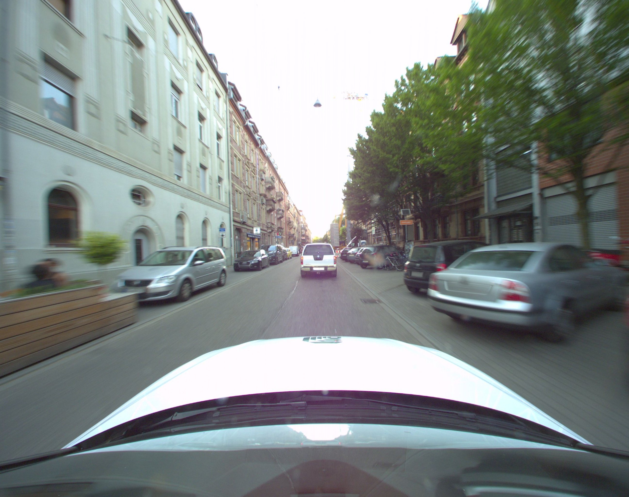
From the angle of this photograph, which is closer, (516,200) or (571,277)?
(571,277)

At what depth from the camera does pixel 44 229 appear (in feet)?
22.4

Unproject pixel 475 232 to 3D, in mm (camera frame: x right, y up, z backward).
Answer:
(14000, 1266, -21048)

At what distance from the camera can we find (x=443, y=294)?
4.07 m

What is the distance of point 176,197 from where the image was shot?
43.6 feet

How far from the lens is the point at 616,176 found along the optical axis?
30.9 ft

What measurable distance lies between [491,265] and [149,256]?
9.10 m

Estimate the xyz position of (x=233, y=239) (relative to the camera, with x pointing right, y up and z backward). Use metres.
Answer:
(-7.82, 0.68, -21.62)

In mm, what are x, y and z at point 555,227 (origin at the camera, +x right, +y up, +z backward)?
(12230, 994, -12154)

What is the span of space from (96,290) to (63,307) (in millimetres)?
567

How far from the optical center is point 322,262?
1122 cm

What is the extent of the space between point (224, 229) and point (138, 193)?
7008mm

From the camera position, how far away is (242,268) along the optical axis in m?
15.4

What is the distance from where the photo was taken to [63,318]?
3539mm

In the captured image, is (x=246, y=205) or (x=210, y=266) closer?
(x=210, y=266)

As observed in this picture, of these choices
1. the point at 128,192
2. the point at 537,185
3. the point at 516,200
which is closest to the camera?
the point at 128,192

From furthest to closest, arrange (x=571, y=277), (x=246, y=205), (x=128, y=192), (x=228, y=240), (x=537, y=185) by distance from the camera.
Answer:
(x=246, y=205)
(x=228, y=240)
(x=537, y=185)
(x=128, y=192)
(x=571, y=277)

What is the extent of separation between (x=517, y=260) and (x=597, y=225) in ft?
36.8

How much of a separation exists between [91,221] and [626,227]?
20.1m

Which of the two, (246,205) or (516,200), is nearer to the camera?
(516,200)

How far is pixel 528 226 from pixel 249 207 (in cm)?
2514

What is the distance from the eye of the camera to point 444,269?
14.5ft

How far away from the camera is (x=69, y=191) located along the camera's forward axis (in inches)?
309
